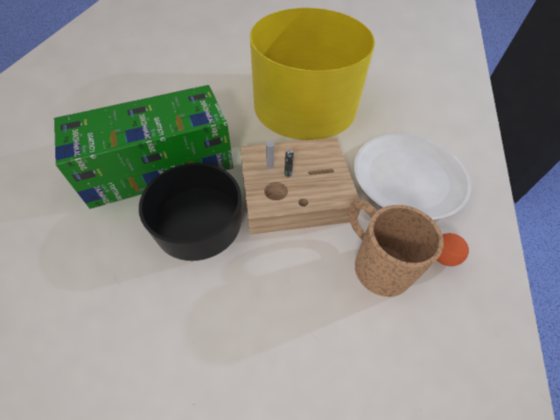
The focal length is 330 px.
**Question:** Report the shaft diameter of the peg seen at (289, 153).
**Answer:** 0.01 m

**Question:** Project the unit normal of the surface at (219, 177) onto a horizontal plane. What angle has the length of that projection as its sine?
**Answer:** 86°

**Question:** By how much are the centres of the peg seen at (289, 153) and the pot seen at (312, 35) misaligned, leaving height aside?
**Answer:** 0.20 m

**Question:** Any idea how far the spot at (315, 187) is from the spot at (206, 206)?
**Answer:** 0.15 m

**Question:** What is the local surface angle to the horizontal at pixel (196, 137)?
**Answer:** 90°

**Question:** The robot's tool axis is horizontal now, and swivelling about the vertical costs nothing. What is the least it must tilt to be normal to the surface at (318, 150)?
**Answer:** 90°

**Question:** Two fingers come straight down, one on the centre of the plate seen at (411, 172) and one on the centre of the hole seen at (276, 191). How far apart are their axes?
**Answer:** 0.20 m

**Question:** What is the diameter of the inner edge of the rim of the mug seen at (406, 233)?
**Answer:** 0.06 m

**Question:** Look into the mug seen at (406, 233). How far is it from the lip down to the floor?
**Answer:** 0.08 m

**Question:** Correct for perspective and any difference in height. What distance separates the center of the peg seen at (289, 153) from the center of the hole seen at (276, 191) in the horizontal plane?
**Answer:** 0.03 m

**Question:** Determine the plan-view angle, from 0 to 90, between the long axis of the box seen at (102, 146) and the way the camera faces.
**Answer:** 66°

